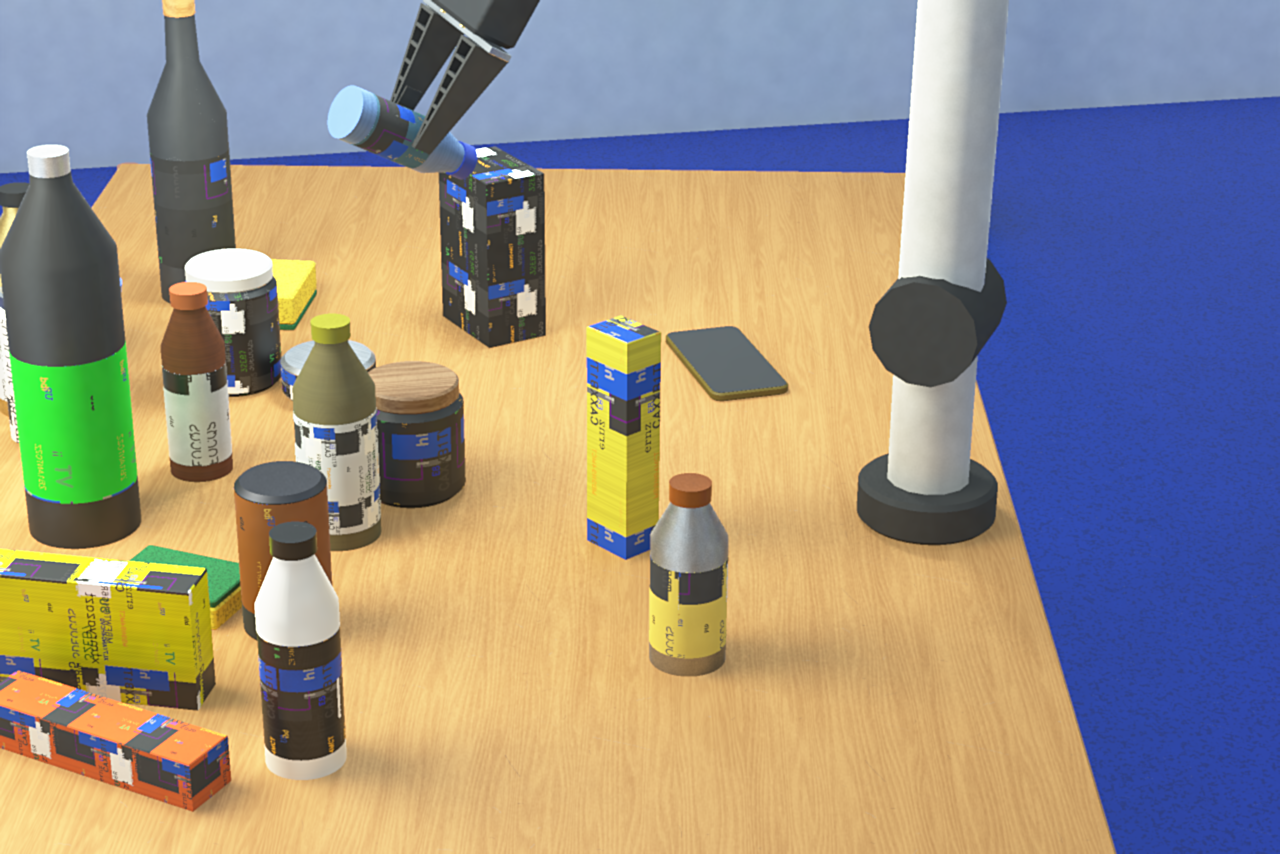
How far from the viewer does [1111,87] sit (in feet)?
19.268

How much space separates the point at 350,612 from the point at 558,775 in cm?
27.2

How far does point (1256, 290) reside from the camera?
473.3 centimetres

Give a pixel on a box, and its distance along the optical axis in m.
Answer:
[494, 249], 2.174 m

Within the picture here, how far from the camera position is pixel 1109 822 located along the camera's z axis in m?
3.006

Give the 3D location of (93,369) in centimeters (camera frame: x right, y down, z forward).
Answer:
(-41.5, -4.4, 178.1)

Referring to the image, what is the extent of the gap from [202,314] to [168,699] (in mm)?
400

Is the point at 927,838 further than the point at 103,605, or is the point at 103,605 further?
the point at 103,605

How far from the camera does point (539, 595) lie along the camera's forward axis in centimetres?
177.2

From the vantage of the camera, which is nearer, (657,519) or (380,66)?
(657,519)

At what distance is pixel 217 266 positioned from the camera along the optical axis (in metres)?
2.081

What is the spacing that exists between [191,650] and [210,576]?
0.152 metres

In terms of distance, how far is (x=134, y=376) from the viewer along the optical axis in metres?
2.145

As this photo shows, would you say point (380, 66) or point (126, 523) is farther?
point (380, 66)

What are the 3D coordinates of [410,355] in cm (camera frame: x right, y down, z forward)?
(-21.5, -6.7, 219.5)

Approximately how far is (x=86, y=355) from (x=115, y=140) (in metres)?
3.733

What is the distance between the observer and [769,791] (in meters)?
1.532

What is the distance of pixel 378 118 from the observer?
1.898 m
